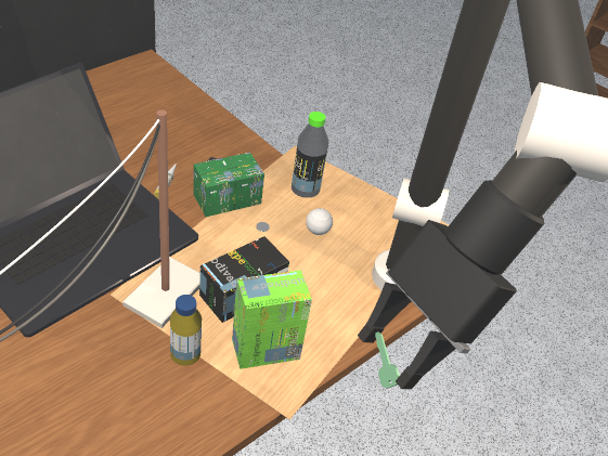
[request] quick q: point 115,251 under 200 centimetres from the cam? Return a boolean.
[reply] True
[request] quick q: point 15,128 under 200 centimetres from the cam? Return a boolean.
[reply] True
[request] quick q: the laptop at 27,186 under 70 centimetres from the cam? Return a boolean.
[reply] False
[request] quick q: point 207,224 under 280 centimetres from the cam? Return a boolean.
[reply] True
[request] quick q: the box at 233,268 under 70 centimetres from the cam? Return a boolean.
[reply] False
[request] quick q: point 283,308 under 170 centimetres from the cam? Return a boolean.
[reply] True
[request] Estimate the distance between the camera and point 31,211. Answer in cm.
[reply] Looks like 126 centimetres.
